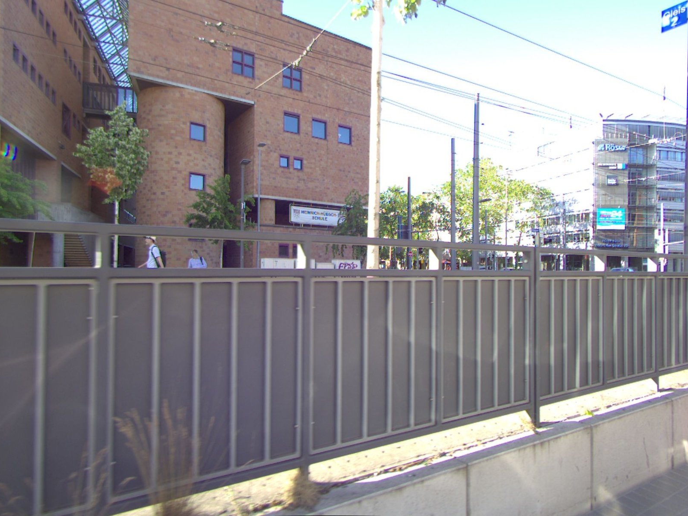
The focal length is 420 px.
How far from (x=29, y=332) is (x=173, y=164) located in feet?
72.5

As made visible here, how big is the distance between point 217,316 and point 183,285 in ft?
11.5

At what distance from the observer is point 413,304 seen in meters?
14.5

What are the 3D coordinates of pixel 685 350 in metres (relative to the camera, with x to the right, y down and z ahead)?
(2.76, 0.72, 3.52)

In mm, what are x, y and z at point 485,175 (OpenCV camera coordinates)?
(22901, -12849, 69515)

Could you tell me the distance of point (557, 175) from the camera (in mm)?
77461

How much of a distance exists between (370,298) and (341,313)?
100 inches

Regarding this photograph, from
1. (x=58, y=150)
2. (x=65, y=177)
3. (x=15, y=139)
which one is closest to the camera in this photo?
(x=15, y=139)

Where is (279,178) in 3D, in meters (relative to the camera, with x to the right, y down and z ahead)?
(-4.96, -5.84, 32.40)

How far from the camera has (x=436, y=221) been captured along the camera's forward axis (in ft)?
207

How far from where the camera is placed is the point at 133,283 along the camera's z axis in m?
12.8

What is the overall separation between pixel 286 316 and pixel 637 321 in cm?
871

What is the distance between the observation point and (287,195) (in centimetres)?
3276

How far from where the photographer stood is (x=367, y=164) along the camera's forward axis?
10.8 feet

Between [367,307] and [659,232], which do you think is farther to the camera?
[659,232]

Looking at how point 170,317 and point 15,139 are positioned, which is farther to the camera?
point 15,139

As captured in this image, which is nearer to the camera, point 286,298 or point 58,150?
point 286,298

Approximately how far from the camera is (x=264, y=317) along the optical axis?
1054cm

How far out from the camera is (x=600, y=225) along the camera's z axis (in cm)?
6991

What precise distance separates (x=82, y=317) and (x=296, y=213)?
80.2ft

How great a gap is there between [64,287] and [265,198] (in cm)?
2093

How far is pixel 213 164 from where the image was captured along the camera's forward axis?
98.3 feet

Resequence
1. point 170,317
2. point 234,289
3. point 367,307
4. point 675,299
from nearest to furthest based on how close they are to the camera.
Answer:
point 675,299 → point 170,317 → point 367,307 → point 234,289
